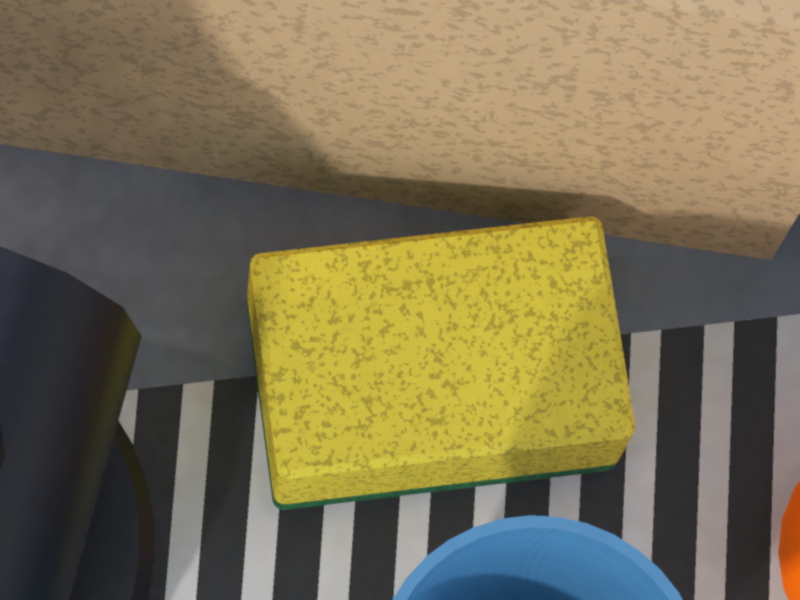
### For the log: distance between point (220, 491) and the sponge at (438, 362)? Answer in inches. Just the number.
2.9

### For the log: distance between point (143, 515) and point (458, 430)? Answer in inches. Just the number.
3.4

### For the log: distance between point (702, 436) and point (563, 32)? Answer in inches. Just the number.
6.6

### For the log: distance between point (438, 54) and point (753, 468)? Answer in inches. Just the number.
6.8

### How far into the scene is the sponge at (438, 362), counting from the camera? Answer in inches. Just the number.
34.0

